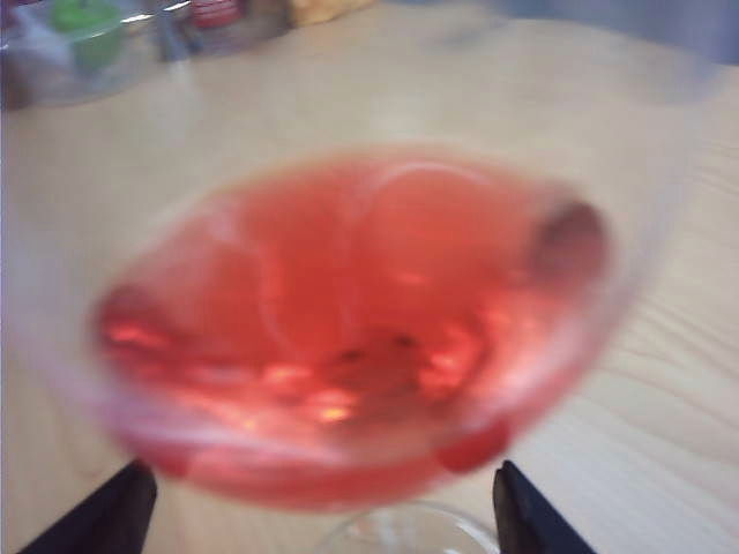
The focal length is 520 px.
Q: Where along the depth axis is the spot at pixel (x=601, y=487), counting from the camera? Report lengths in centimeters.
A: ~19.2 centimeters
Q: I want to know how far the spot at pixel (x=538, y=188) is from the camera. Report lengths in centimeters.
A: ~37.6 centimeters
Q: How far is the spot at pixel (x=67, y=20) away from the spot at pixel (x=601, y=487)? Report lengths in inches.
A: ~26.2 inches
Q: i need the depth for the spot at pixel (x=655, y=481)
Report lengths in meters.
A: ~0.192 meters
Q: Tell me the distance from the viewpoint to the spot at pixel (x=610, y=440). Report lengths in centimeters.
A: ~20.7 centimeters
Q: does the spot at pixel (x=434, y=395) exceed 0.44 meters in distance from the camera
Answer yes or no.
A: no
